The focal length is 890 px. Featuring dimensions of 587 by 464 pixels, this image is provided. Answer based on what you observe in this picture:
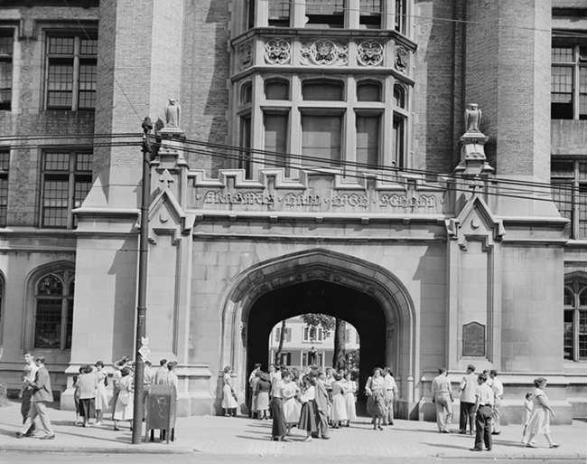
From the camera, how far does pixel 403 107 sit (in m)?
26.7

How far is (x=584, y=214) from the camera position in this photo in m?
28.2

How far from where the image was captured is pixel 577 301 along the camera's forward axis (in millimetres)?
27859

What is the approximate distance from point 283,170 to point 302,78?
3553 millimetres

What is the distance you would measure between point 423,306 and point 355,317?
922 centimetres

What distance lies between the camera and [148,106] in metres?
24.9

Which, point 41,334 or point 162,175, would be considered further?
point 41,334

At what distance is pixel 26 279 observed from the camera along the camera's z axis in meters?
28.0

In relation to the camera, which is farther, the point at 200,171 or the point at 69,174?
the point at 69,174

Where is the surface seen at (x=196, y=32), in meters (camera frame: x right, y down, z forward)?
(-2.98, -6.12, 27.14)

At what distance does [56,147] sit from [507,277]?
14.9 metres

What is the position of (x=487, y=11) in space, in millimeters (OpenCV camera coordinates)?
(5647, -6424, 25812)

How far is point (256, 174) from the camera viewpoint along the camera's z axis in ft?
83.0

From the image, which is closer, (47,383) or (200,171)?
(47,383)

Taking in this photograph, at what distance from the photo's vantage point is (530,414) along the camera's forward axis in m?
19.0

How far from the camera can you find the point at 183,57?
26.8 m

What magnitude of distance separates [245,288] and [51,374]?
24.4 ft

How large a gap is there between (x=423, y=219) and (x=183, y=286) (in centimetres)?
655

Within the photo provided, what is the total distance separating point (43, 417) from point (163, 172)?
782cm

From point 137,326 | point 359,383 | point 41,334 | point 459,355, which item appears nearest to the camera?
point 137,326

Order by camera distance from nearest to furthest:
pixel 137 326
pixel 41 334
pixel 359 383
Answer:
pixel 137 326 < pixel 41 334 < pixel 359 383

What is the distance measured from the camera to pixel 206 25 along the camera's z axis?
2716 cm

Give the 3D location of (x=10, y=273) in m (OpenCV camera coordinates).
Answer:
(-8.96, 1.32, 28.03)
